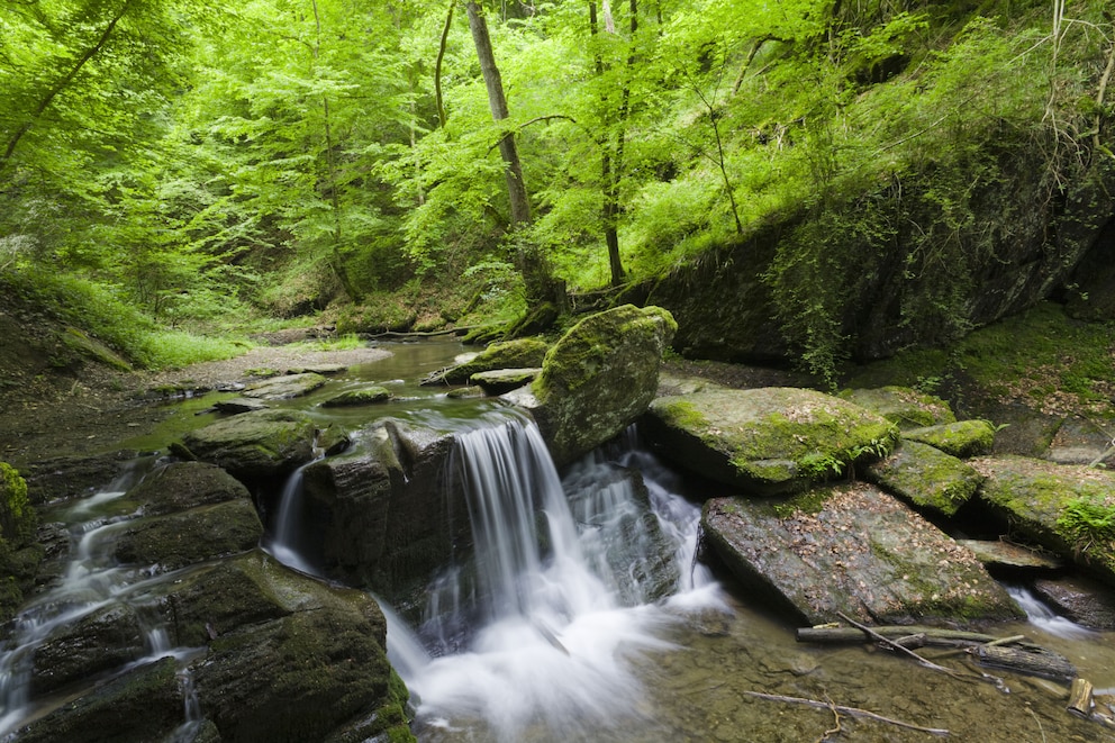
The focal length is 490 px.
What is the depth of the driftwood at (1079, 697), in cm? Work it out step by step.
Edge pixels: (1084, 678), (1076, 714)
Real size ~ 23.8 cm
Size in pixels = sqrt((1084 - 1076)**2 + (714 - 678)**2) = 37 px
Distance from the camera = focal length * real size / size in pixels = 490 * 23.8 / 37 = 315.2 cm
